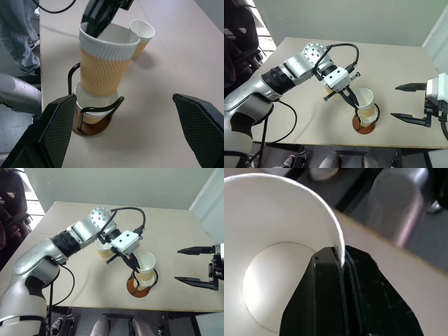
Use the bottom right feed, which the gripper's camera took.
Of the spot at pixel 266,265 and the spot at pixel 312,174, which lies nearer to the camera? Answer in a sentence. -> The spot at pixel 266,265 is nearer the lens.
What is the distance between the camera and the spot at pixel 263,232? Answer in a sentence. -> The spot at pixel 263,232 sits about 5.3 inches away.
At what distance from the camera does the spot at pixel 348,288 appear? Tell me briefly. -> Estimated at 2.9 inches.
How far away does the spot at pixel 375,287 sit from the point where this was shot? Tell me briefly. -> Roughly 2.8 inches from the viewpoint.
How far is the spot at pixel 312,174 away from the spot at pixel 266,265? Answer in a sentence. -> It's about 39.6 inches.
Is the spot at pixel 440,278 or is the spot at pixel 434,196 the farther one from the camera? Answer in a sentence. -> The spot at pixel 434,196 is further.
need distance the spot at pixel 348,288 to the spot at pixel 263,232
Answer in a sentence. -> I get 2.9 inches.
